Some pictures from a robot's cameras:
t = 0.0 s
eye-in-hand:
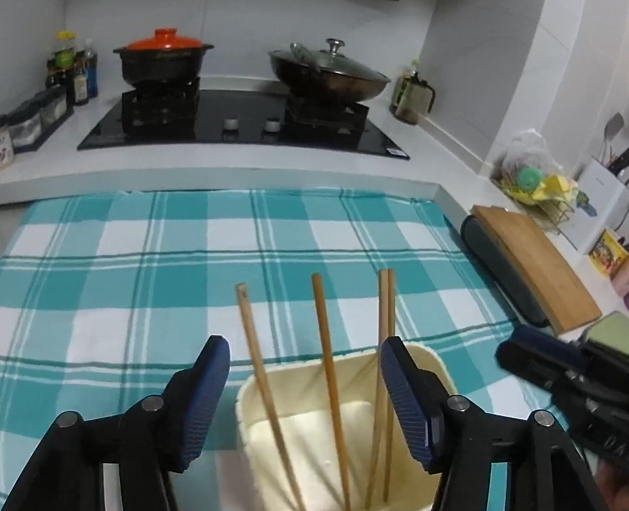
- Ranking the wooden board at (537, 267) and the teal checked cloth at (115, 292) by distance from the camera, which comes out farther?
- the wooden board
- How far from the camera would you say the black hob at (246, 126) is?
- approx. 21.7 inches
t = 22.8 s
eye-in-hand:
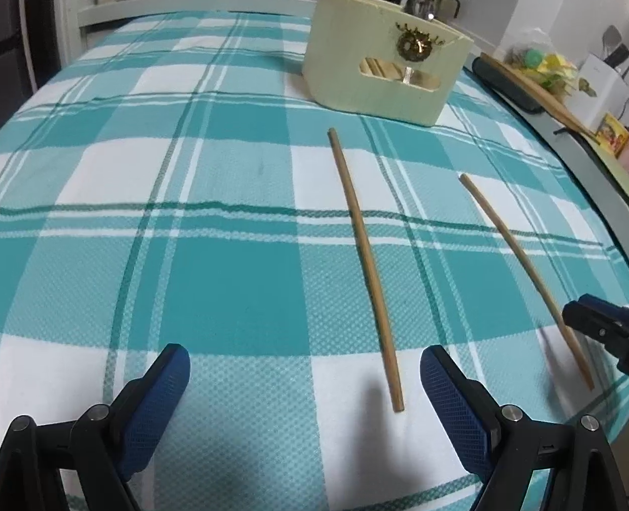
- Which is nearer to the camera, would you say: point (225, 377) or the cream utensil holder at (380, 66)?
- point (225, 377)
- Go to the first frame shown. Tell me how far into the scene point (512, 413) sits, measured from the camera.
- approx. 11.1 inches
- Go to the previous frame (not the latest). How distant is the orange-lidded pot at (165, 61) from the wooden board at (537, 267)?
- approx. 29.2 inches
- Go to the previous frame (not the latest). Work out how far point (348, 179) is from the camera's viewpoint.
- approx. 20.1 inches
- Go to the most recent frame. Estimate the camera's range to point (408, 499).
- approx. 3.6 inches
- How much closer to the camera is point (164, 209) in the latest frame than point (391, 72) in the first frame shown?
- 27.1 inches
